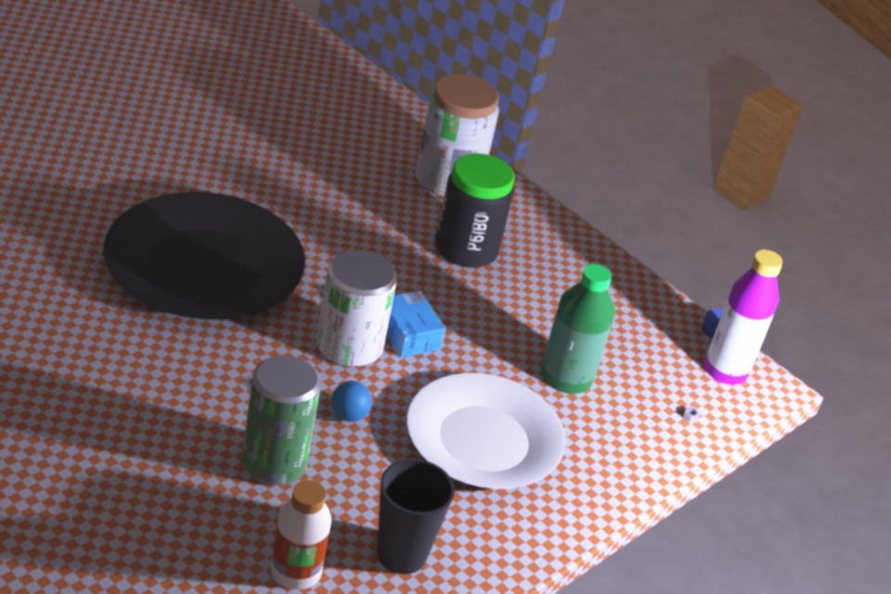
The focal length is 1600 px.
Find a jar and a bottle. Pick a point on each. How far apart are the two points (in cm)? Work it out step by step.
Jar: pixel (474, 210), depth ~ 184.5 cm
Bottle: pixel (579, 332), depth ~ 171.2 cm
Difference in the image plane ~ 17.6 cm
Depth difference = 184.5 - 171.2 = 13.3 cm
Total distance = sqrt(difference in the image plane**2 + depth difference**2) = sqrt(17.6**2 + 13.3**2) = 22.1 cm
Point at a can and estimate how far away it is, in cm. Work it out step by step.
Position in the image: (280, 419)
Opposite edges: (269, 484), (290, 356)
Apparent size = sqrt((290 - 269)**2 + (484 - 356)**2) = 130 px
Actual size ~ 13.2 cm
Distance = focal length * actual size / apparent size = 1600 * 13.2 / 130 = 162.5 cm
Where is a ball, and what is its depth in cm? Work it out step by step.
Position in the image: (351, 401)
Opposite edges: (333, 410), (368, 392)
Apparent size = sqrt((368 - 333)**2 + (410 - 392)**2) = 39 px
Actual size ~ 4.0 cm
Distance = focal length * actual size / apparent size = 1600 * 4.0 / 39 = 164.1 cm
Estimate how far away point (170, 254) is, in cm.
182.6
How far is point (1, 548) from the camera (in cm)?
147.6
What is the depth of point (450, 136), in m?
1.942
